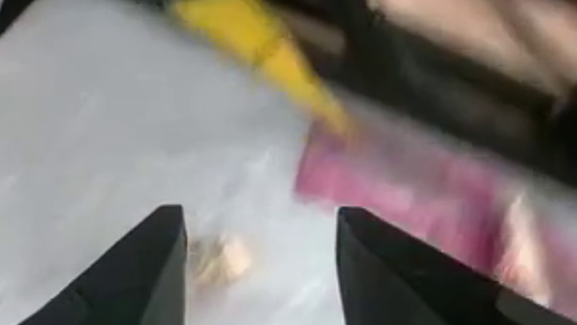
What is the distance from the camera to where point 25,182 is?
29.6cm

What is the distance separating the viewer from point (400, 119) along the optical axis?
15.77 inches

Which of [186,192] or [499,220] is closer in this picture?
[186,192]

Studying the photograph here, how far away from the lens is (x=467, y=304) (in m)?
0.076

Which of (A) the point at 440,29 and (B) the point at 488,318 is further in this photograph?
(A) the point at 440,29

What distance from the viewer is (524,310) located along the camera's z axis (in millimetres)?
76

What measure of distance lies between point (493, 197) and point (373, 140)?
7.8cm

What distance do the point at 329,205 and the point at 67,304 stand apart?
286mm

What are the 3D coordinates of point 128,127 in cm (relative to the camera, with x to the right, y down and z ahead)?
(-8.8, -1.9, 33.4)

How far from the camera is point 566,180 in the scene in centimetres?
40.6

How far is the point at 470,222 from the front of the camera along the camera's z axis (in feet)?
1.229

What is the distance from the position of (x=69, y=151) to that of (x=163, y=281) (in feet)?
0.841

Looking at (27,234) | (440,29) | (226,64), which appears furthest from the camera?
(440,29)

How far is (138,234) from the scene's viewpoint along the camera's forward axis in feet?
0.298

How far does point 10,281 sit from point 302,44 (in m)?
0.223

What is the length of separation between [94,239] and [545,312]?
0.821ft

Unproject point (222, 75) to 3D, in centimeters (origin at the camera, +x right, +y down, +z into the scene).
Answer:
(-4.1, -5.3, 37.4)

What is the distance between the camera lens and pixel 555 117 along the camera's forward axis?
417 mm

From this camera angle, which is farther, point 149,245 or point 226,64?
point 226,64

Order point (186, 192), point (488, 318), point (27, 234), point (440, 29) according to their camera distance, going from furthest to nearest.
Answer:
point (440, 29) → point (186, 192) → point (27, 234) → point (488, 318)

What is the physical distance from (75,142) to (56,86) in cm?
3.8

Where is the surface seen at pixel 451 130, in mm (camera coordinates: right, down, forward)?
(98, -20, 398)

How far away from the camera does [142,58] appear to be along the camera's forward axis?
362 millimetres
